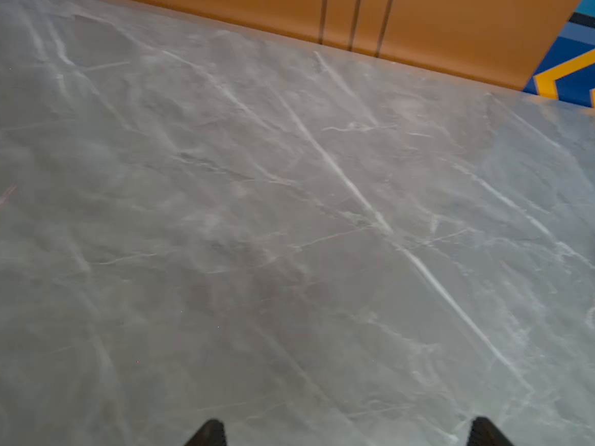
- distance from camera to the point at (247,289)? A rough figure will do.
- 24 cm
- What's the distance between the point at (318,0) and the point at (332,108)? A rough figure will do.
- 14 cm
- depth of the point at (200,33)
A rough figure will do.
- 40 cm
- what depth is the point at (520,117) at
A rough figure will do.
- 37 cm
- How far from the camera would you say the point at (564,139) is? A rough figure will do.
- 36 cm
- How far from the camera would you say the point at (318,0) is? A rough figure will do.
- 41 cm
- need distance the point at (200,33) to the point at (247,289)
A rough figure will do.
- 29 cm
